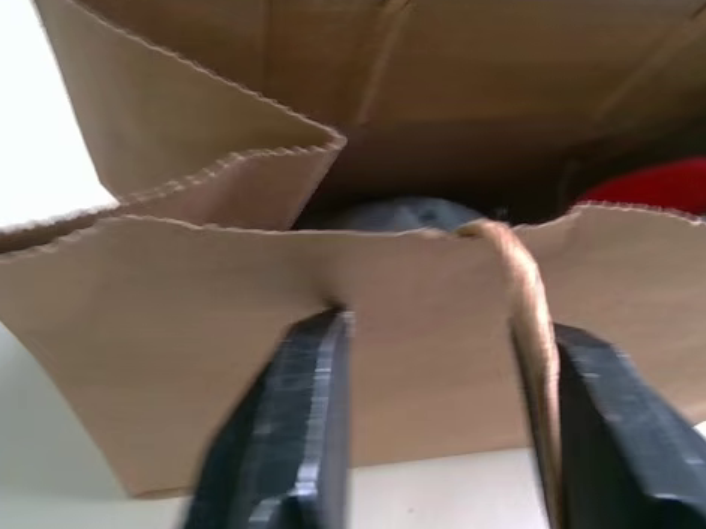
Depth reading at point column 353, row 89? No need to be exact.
15cm

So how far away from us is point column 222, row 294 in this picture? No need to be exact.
9cm

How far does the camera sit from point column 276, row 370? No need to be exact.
7cm

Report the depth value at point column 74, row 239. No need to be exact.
8cm

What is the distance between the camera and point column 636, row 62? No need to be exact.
16cm

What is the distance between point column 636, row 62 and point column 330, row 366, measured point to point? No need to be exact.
14cm

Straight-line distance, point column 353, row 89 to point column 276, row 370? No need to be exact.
10cm

